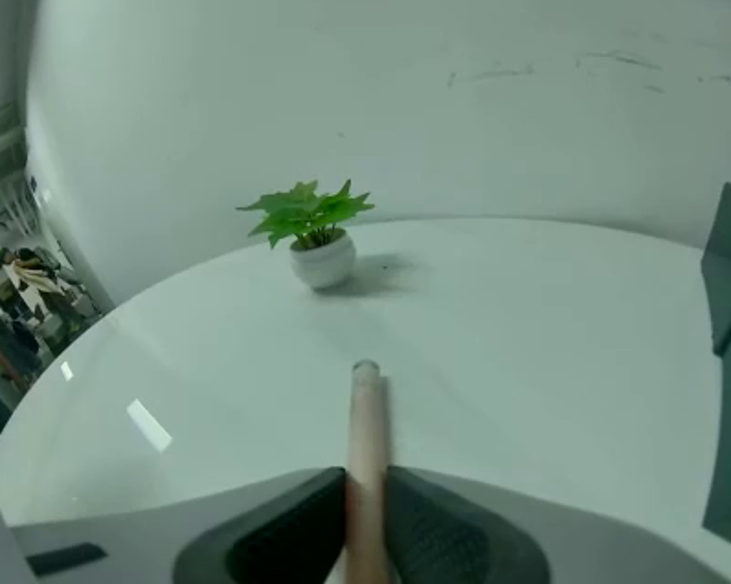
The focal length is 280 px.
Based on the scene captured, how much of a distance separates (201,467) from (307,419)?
6.7 cm

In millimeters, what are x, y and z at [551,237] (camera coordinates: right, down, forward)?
(190, -60, 255)

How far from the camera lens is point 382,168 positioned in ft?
1.196

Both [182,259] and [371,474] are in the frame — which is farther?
[182,259]

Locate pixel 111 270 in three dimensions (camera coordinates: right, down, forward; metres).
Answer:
(-1.521, -0.177, 1.332)

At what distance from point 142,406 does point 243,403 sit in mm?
104

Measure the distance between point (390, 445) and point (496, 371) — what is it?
69 millimetres

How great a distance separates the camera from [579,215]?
0.273 m

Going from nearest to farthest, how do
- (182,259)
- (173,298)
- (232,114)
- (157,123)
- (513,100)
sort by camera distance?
(513,100) → (173,298) → (232,114) → (157,123) → (182,259)

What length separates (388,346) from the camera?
0.568 ft

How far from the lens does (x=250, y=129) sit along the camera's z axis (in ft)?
1.396

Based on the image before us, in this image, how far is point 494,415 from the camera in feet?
0.372

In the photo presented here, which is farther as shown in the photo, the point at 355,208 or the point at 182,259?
the point at 182,259

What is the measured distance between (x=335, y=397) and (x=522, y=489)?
102mm

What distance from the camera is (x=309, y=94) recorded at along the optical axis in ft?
1.150

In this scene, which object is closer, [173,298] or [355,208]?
[355,208]

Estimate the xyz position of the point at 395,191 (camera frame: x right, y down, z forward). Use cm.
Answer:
(4.1, -13.8, 37.5)

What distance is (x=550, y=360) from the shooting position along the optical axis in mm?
132

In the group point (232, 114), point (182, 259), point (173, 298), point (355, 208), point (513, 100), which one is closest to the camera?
point (355, 208)

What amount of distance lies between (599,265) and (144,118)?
0.915m

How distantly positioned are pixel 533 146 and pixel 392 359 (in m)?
0.281

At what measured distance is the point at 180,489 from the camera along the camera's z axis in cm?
10.8

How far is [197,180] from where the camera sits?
1.852 feet
